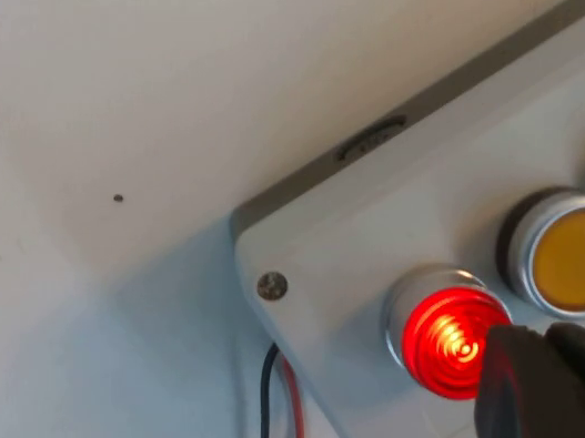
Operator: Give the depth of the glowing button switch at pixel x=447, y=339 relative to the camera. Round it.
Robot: 16 cm
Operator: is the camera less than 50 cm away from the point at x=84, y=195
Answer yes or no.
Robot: yes
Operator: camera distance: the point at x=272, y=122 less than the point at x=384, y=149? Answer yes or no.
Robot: no
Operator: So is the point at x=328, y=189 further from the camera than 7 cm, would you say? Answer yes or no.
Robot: yes
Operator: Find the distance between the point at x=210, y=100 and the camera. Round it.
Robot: 24 cm
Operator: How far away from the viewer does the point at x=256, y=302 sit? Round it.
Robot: 17 cm
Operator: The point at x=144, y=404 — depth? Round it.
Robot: 25 cm
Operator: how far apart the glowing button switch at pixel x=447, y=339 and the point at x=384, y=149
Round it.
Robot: 5 cm
